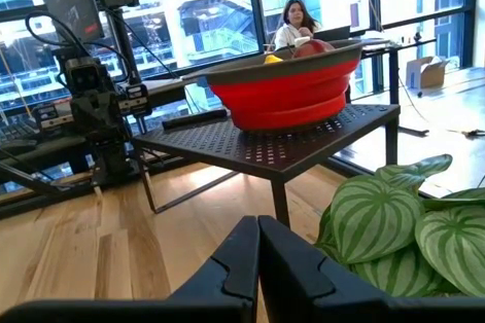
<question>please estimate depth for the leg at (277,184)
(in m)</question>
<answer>Its depth is about 0.294 m.</answer>
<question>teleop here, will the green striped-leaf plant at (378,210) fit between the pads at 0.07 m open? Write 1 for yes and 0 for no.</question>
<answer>1</answer>
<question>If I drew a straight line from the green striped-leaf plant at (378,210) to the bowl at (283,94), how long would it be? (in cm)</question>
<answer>I'd say 17.1 cm.</answer>
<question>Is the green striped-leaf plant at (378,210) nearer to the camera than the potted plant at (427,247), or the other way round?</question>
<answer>Looks like the potted plant.</answer>
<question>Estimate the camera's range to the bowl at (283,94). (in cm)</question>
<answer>It's 34.1 cm away.</answer>
